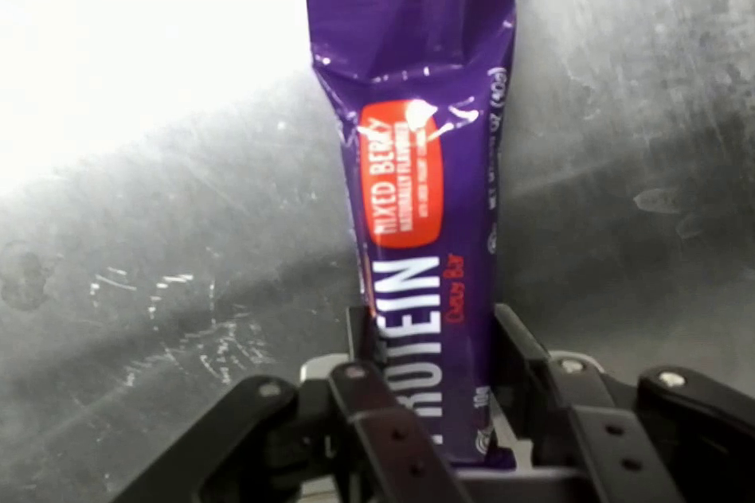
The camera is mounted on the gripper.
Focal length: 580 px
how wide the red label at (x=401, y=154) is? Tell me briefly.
To fit around the red label at (x=401, y=154), the fingers should spread 19 millimetres.
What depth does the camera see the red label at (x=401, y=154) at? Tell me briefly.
Along the camera's viewing axis, the red label at (x=401, y=154) is 135 millimetres out.
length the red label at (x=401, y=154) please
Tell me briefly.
Tip to tip, the red label at (x=401, y=154) measures about 34 millimetres.
